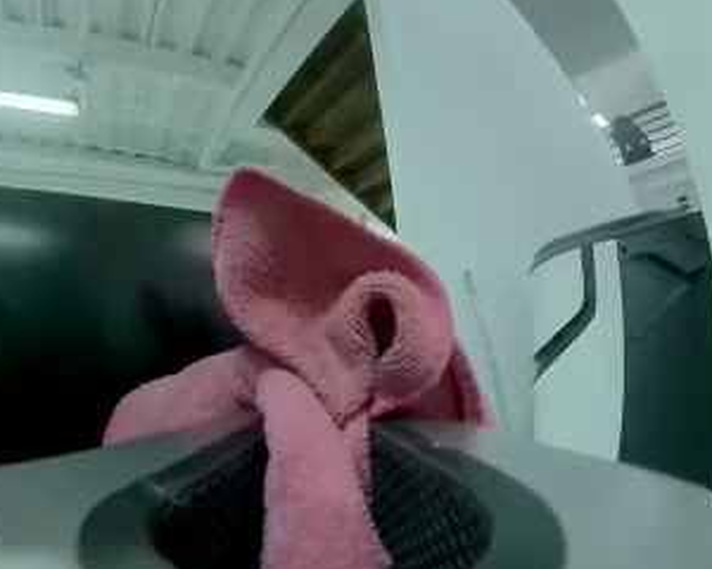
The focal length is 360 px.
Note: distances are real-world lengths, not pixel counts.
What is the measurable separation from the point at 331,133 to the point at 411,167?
159.9cm

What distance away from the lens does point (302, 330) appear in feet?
0.34

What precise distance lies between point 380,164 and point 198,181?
175.1 centimetres

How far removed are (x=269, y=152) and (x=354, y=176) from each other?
88.8cm

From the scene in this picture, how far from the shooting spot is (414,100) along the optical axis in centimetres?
128.7

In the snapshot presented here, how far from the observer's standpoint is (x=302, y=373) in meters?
0.10

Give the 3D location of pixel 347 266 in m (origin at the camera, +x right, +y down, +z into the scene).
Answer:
(-0.002, -0.005, 0.107)

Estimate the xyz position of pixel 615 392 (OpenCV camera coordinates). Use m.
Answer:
(0.713, 0.311, 0.878)

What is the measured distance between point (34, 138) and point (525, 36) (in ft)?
14.42

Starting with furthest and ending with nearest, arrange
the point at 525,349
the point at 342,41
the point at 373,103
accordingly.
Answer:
the point at 373,103
the point at 342,41
the point at 525,349

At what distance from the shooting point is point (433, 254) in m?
1.23

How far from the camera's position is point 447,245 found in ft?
4.18

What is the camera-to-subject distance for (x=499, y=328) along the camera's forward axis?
134.3 centimetres

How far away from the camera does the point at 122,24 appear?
59.57 inches

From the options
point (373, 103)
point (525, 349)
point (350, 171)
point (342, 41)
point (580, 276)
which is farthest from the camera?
point (350, 171)

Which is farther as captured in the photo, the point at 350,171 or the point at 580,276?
the point at 350,171

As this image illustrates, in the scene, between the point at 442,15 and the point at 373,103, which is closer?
the point at 442,15

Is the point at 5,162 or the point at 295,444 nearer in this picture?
the point at 295,444

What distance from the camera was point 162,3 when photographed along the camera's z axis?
1.45 meters

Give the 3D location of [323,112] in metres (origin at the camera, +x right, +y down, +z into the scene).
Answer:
(-0.227, -1.276, 2.451)

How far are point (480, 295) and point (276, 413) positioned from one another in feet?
4.32

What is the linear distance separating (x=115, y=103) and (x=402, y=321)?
3.13m

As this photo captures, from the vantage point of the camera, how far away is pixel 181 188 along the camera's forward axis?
3.31 meters
